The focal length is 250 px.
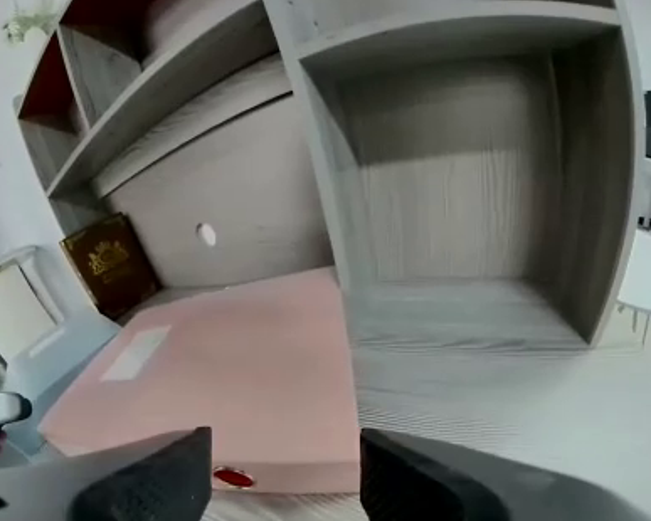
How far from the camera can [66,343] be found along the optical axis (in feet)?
0.948

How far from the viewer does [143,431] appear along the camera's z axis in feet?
0.346

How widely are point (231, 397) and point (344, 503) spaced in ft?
0.349

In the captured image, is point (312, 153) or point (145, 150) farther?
point (145, 150)

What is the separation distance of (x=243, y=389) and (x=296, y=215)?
0.936ft

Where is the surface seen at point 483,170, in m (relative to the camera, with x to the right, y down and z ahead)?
(0.189, -0.112, 0.288)

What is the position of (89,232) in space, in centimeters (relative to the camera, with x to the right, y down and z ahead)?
(-51.9, -8.8, 43.4)

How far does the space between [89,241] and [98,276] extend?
84mm

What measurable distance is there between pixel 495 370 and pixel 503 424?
5.5 centimetres

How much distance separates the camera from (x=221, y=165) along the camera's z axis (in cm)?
39.0

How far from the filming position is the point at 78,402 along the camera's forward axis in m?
0.154

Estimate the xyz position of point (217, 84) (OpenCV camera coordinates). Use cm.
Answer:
(-13.9, -25.4, 31.3)

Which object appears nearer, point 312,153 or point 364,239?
point 312,153

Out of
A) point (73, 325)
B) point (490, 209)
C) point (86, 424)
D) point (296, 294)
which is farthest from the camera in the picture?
point (73, 325)

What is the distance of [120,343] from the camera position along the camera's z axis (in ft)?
0.806

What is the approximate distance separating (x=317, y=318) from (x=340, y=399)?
91 millimetres

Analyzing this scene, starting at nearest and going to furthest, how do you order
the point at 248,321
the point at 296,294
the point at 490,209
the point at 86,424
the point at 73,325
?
the point at 86,424 → the point at 248,321 → the point at 296,294 → the point at 490,209 → the point at 73,325

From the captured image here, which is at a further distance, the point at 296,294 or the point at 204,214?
the point at 204,214

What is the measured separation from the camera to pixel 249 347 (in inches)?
7.85

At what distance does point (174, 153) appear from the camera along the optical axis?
0.403m

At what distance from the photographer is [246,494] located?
12.8 centimetres

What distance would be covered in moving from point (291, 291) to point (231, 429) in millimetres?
171

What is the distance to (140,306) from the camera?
0.514 m
